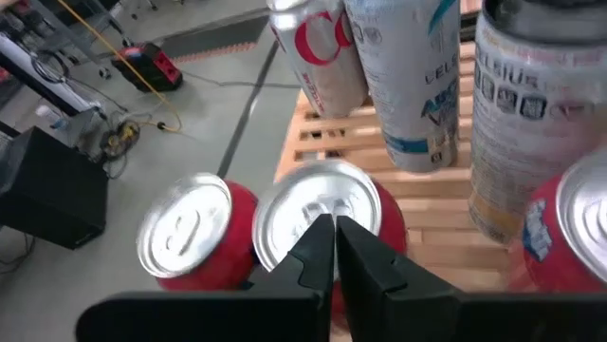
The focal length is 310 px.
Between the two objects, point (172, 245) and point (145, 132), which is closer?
point (172, 245)

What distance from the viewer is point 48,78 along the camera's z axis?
243.8 centimetres

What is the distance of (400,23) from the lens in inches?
5.64

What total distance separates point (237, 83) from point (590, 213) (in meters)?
2.340

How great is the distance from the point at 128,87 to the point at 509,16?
3.375 metres

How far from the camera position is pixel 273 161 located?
1.689 meters

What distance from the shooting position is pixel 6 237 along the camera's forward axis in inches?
89.69

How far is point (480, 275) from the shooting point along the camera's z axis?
0.644ft

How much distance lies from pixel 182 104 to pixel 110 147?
27.07 inches

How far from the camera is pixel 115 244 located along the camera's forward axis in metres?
1.813

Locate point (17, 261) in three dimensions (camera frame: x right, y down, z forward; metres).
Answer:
(-1.966, 0.598, 2.073)

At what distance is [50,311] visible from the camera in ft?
5.623

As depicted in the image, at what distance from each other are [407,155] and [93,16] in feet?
13.931

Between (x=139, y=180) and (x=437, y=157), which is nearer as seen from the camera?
(x=437, y=157)

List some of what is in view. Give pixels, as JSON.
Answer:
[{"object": "red can", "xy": [318, 214]}]

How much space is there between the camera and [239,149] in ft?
6.049

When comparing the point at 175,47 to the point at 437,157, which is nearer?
the point at 437,157

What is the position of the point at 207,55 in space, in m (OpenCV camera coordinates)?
(-0.863, -1.029, 2.668)
